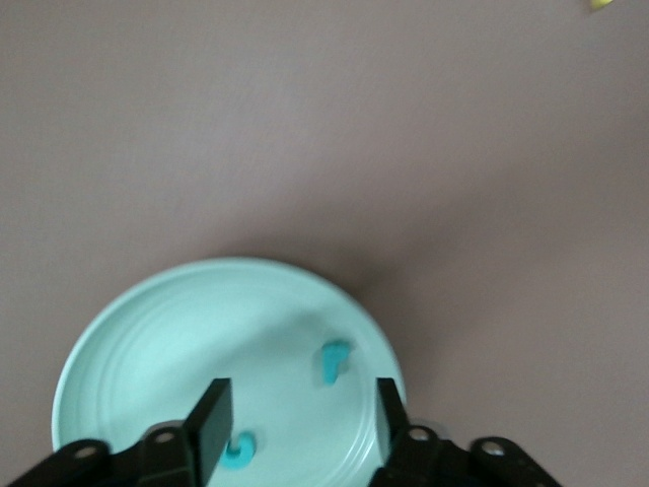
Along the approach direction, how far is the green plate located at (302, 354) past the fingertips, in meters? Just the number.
0.081
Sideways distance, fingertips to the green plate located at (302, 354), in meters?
0.005 to the left
